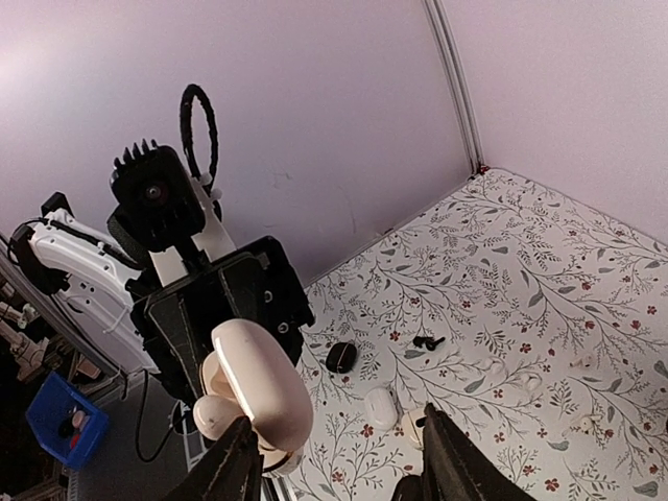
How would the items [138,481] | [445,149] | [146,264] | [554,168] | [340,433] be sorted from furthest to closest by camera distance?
1. [445,149]
2. [554,168]
3. [138,481]
4. [340,433]
5. [146,264]

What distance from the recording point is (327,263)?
82.0 cm

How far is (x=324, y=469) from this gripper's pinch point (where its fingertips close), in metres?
0.412

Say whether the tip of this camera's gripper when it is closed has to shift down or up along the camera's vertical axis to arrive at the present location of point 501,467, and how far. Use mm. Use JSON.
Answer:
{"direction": "down", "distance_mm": 206}

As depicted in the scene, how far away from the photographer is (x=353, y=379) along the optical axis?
0.522m

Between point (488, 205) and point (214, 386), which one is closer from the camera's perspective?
point (214, 386)

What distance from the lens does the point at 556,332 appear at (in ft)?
1.419

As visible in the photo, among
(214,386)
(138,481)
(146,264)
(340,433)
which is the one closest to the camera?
(214,386)

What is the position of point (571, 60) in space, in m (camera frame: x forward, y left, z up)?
(0.440, -0.389, 0.310)

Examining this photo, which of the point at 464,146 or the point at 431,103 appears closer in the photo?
the point at 431,103

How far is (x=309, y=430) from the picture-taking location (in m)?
0.100

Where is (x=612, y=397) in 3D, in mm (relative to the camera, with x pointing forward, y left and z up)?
(326, -348, -187)

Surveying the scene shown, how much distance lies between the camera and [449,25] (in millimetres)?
643

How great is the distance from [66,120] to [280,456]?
66.4cm

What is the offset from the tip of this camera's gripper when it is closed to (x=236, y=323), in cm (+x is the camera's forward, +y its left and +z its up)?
(2.2, 3.4, 2.7)

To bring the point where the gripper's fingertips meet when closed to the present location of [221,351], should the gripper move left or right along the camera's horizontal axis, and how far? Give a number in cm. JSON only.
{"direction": "left", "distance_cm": 3.8}

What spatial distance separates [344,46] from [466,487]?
714 millimetres

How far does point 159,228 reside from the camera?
0.162m

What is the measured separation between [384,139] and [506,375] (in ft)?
1.743

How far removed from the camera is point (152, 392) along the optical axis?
2.153 feet

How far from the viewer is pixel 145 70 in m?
0.505

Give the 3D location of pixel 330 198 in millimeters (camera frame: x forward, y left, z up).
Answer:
(755, 10, 106)

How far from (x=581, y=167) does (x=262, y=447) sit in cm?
69.6

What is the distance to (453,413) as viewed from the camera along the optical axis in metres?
0.417

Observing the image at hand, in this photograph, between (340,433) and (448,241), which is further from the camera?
(448,241)

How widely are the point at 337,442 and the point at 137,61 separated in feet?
2.260

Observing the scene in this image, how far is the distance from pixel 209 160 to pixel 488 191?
1.927 feet
